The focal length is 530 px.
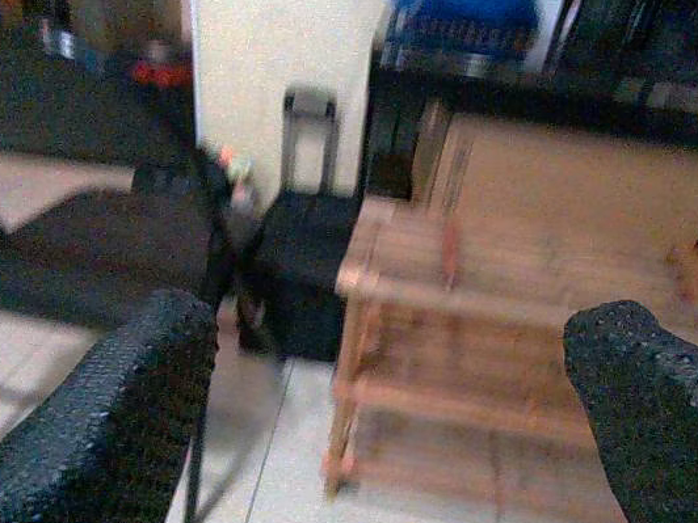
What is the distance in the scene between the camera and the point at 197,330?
3.61 inches

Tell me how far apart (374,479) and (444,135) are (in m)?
0.554

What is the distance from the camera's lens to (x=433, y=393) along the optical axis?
748 mm

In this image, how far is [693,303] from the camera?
2.249 feet

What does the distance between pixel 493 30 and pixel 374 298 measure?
67.5 centimetres

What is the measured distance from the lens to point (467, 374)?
32.02 inches

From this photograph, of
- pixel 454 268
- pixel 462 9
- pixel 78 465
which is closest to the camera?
pixel 78 465

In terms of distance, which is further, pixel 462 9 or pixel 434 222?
pixel 462 9

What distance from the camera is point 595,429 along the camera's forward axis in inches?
3.64

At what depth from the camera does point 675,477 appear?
0.229 ft

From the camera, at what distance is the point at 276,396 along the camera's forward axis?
105.2 cm

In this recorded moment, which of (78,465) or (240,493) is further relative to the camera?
(240,493)

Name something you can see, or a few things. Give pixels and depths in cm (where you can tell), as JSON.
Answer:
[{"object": "wooden slatted rack", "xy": [463, 345], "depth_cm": 86.7}, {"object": "black folding chair", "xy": [84, 274]}]

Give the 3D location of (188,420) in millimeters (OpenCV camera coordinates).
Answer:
(-27, 27, 89)

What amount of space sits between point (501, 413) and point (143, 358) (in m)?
0.722

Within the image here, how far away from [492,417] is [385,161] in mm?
440

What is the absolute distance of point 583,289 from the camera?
2.289 feet

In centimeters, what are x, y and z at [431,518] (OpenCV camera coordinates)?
(13.5, 42.4, 85.9)
